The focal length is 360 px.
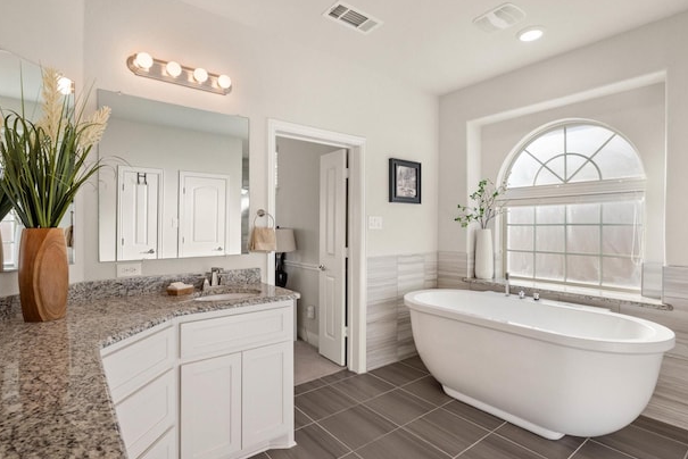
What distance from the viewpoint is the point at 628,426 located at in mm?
2356

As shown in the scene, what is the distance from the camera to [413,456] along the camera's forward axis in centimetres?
206

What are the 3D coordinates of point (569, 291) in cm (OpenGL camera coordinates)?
(182, -50, -290)

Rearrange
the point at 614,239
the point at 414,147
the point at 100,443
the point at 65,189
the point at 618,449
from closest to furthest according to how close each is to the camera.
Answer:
1. the point at 100,443
2. the point at 65,189
3. the point at 618,449
4. the point at 614,239
5. the point at 414,147

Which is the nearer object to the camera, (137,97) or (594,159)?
(137,97)

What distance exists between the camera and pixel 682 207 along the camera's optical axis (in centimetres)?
231

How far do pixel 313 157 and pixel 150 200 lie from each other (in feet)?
6.29

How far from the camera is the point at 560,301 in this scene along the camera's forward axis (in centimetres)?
291

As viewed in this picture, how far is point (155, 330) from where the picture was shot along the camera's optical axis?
1590 mm

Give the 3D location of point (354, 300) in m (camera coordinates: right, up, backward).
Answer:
(0.09, -0.64, -3.26)

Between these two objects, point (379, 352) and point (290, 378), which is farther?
point (379, 352)

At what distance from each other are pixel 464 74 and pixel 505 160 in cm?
92

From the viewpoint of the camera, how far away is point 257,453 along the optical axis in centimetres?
207

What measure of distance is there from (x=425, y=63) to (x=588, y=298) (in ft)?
7.57

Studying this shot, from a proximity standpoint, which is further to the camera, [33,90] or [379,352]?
[379,352]

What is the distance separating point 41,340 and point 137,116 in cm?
137

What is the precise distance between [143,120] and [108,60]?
352 mm

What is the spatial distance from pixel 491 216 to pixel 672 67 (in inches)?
67.1

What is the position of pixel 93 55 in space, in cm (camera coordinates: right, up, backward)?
(-137, 96, -200)

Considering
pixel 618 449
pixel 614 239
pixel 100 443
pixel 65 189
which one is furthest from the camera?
pixel 614 239

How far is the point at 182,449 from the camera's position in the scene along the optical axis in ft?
5.75

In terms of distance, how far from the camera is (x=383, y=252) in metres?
3.38

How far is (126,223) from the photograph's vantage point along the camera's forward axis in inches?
82.9
